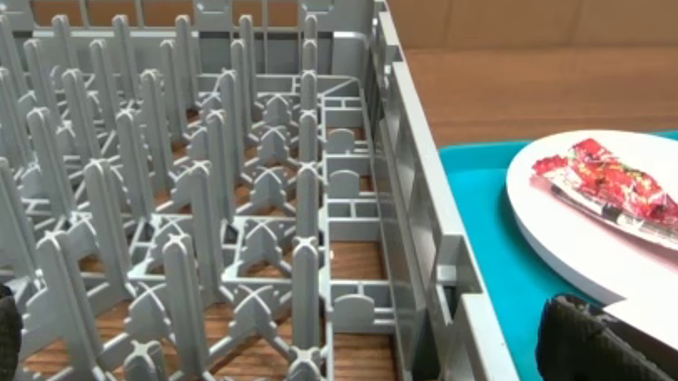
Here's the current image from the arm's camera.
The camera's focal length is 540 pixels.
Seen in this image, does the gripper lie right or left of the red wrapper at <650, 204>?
left

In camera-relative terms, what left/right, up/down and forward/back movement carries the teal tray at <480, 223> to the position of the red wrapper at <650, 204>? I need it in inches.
3.9 right, then 0.6 up, then 0.8 back

